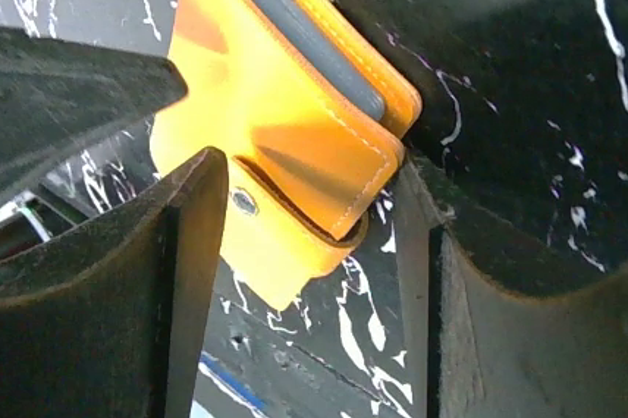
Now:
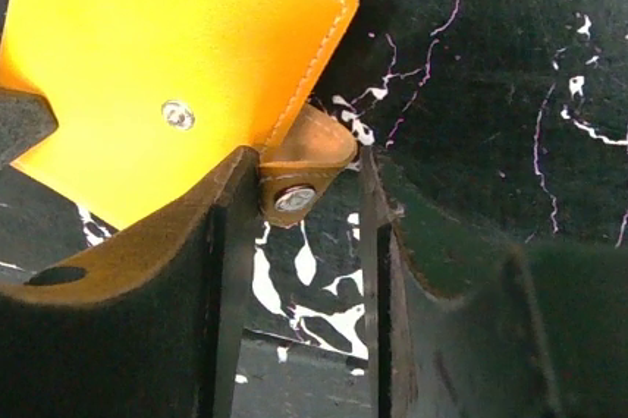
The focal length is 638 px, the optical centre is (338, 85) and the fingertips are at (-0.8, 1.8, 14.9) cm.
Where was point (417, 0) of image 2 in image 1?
[427, 110]
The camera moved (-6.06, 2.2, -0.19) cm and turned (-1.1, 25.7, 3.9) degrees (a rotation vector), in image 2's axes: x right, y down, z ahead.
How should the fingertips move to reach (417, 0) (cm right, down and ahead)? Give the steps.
Match in image 1: (427, 110)
Lens distortion: small
Corrected for the turn = (427, 110) rotated by (1.1, -25.7, -3.9) degrees = (135, 102)
Disparity in x = 135 - 417 = -282 px
Pixels from centre = 135 - 338 = -203 px
Depth = (focal length * move right - pixels from centre * move ahead) / disparity = (638 * (-6.06) - (-203) * (-0.19)) / (-282) = (-3866.28 - 38.57) / (-282) = -3904.85 / (-282) = 13.8 cm
Right of the camera = (x - centre x) * depth / focal length = (417 - 338) * 13.8 / 638 = 1.7 cm
Down from the camera = (y - centre y) * depth / focal length = (0 - 85) * 13.8 / 638 = -1.8 cm
From the fingertips = (right, down, depth) - fingertips = (1.7, -1.8, 13.8) - (-0.8, 1.8, 14.9) = (2.5, -3.6, -1.1) cm
Between the fingers? no
